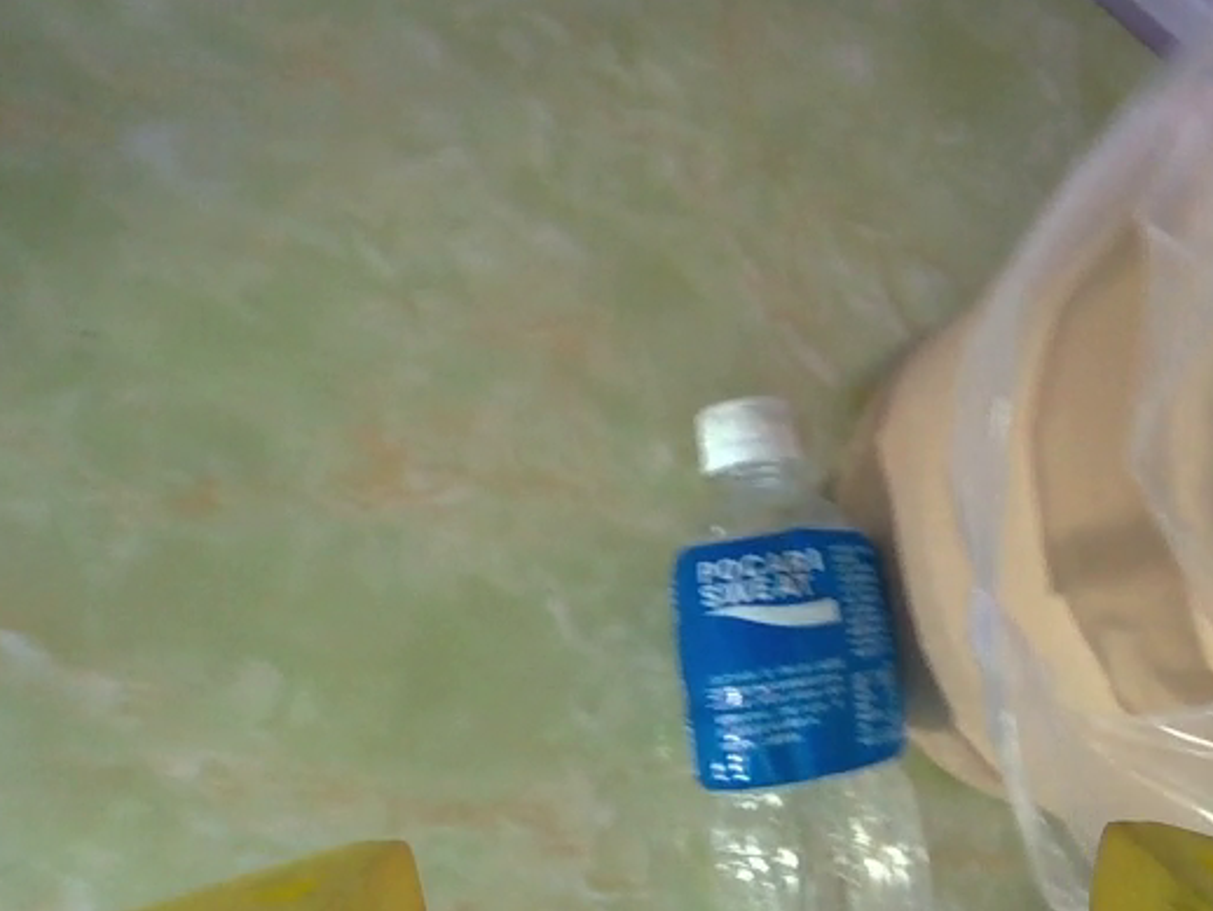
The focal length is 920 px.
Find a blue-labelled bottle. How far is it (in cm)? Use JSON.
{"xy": [783, 612], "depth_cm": 25.1}
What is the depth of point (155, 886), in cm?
24.2
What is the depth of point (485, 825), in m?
0.27
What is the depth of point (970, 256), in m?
0.37
